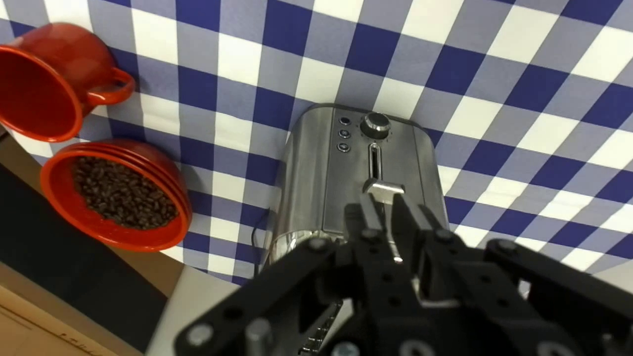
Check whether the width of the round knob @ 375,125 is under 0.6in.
no
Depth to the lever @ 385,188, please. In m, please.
0.277m
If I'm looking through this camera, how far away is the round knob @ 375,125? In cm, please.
33.0cm
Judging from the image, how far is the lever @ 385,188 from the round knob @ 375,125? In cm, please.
7.7cm
